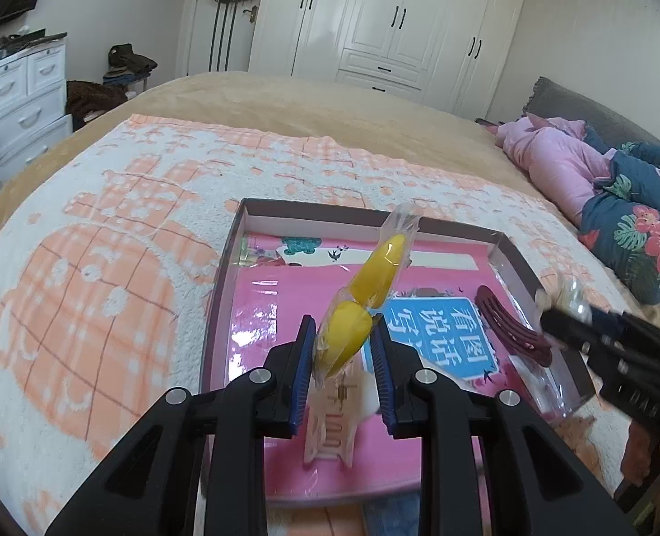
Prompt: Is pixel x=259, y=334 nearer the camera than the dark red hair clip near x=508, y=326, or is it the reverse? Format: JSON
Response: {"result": "pixel x=259, y=334"}

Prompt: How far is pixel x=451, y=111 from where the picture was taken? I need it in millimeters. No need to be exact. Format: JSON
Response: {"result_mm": 2239}

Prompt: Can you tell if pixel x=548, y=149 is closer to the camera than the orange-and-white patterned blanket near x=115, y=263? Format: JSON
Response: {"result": false}

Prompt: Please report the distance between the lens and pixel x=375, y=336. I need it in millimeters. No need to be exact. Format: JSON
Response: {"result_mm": 103}

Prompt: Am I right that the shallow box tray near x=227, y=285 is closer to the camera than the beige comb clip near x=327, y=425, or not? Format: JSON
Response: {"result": false}

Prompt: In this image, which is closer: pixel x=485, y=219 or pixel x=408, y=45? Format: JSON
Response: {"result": "pixel x=485, y=219"}

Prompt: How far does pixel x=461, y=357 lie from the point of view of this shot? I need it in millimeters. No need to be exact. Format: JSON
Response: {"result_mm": 200}

